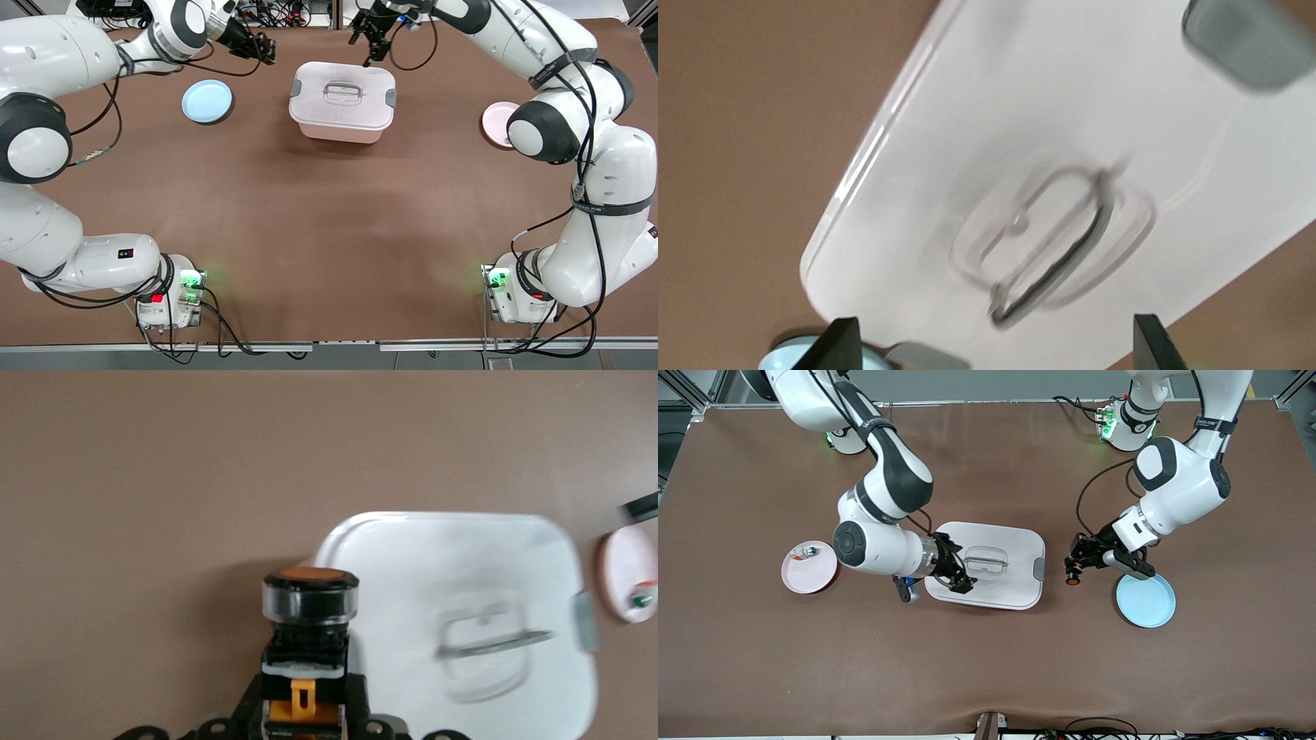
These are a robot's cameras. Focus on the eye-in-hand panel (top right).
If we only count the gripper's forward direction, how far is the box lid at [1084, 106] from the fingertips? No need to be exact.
approximately 3 inches
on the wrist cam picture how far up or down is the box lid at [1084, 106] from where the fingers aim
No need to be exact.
up: 3 inches
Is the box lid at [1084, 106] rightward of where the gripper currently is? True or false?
true
